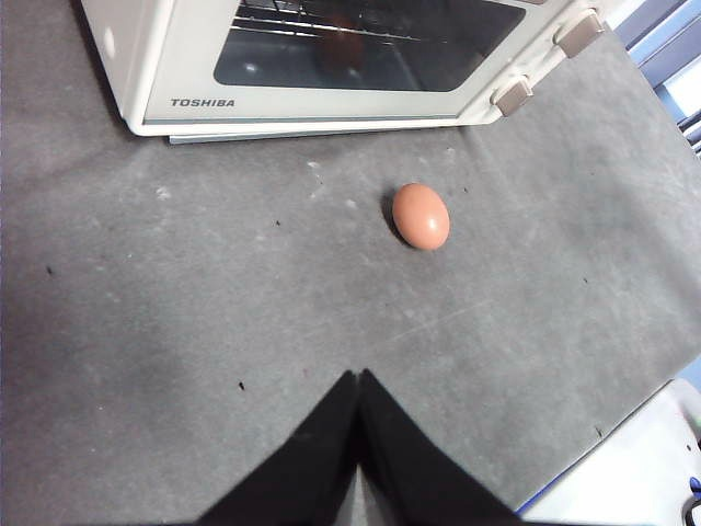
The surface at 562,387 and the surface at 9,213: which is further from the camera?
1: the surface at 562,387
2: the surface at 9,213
1
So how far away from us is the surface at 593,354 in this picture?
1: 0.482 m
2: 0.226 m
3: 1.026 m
1
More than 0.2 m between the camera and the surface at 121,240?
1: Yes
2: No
1
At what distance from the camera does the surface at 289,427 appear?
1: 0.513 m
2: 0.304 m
2
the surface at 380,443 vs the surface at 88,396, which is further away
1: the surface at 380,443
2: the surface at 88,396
2
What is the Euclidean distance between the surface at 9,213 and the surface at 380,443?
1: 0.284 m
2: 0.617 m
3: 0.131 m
1
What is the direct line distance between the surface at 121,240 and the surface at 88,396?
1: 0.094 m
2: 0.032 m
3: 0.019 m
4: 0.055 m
1
